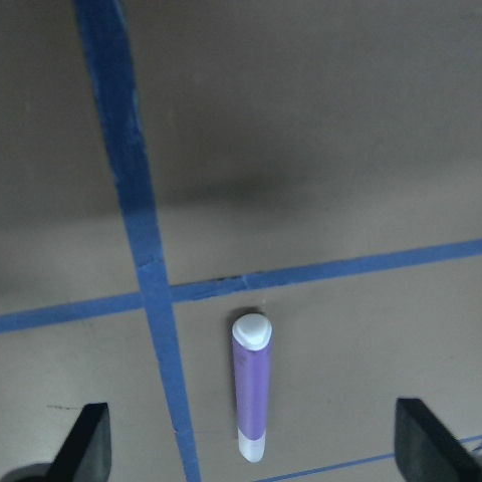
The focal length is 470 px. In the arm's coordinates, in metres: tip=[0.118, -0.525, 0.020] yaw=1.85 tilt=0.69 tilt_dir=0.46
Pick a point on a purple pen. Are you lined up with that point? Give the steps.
Purple pen: pixel (252, 328)
Going straight down, the gripper lands at: (235, 346)
Gap right in the picture: about 0.006 m
Gap up in the picture: about 0.007 m
Picture right, in the arm's axes = (cos(yaw), sin(yaw)) = (cos(1.85), sin(1.85)) = (-0.276, 0.961)
Picture up, in the arm's axes = (-sin(yaw), cos(yaw)) = (-0.961, -0.276)
Move = gap right * picture right + gap up * picture up = 0.006 * (-0.276, 0.961) + 0.007 * (-0.961, -0.276) = (-0.008, 0.004) m
New position = tip + move = (0.118, -0.525) + (-0.008, 0.004) = (0.110, -0.521) m
Length of the move = sqrt((-0.008)^2 + 0.004^2) = 0.009 m
Lined up (within 0.02 m)? 0.009 < 0.02, so yes
